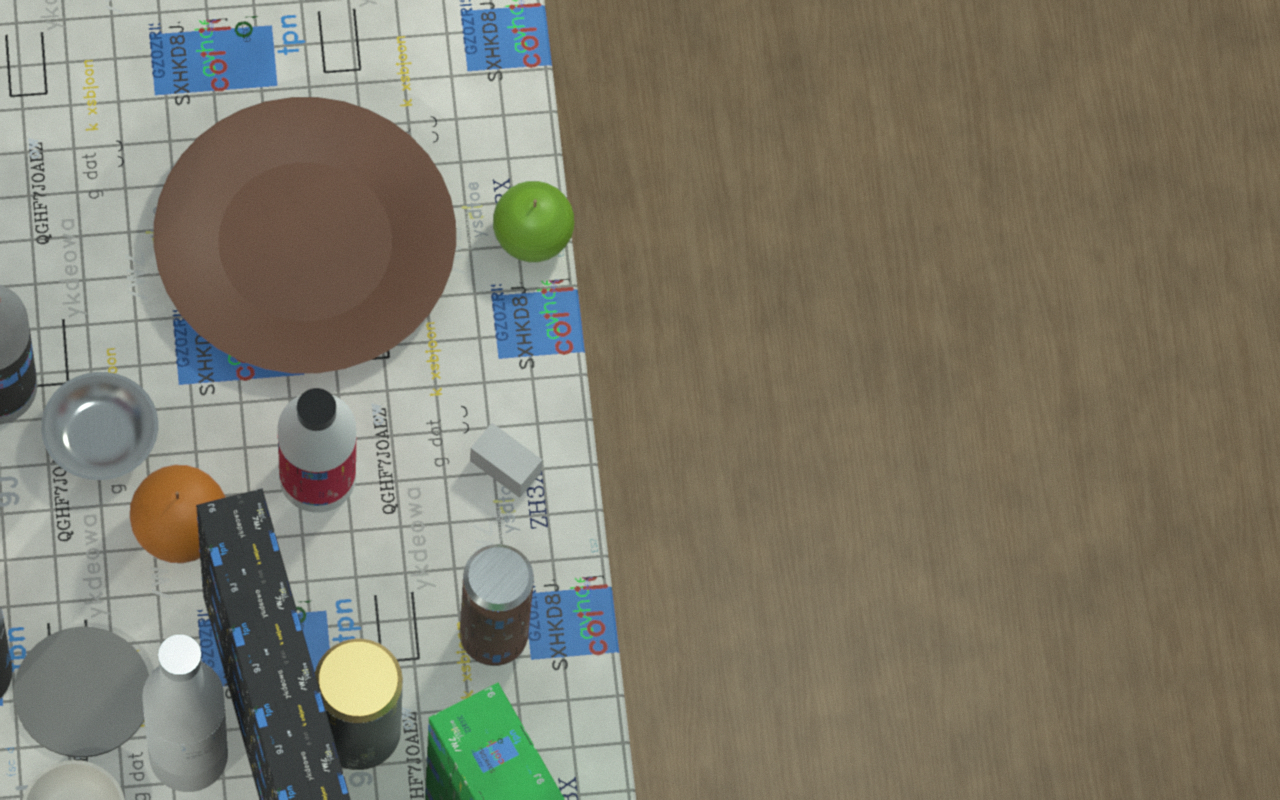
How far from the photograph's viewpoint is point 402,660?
3.949m

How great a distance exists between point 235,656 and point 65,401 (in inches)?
13.31

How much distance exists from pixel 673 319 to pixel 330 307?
1.058 meters

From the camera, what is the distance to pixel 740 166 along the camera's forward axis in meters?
5.140

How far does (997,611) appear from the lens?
497.6 cm

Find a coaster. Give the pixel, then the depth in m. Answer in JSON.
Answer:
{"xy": [81, 692], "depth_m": 3.922}

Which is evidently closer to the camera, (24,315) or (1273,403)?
(24,315)

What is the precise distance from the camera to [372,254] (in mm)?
4071

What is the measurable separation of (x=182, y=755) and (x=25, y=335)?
1.137 ft

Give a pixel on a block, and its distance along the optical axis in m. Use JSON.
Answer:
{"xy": [505, 460], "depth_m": 3.985}

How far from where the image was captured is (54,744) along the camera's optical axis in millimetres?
3905

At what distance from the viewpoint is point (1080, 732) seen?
4934mm

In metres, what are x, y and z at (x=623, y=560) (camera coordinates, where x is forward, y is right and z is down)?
(4.976, -0.016, 0.155)

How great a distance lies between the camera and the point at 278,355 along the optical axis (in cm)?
402.2

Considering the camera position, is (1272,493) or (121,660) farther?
(1272,493)

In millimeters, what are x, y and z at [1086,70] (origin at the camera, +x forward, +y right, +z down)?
(5201, 452, -333)

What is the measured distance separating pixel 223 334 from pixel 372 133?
0.210 metres

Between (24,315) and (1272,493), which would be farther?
(1272,493)

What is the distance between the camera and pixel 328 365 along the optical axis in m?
4.018
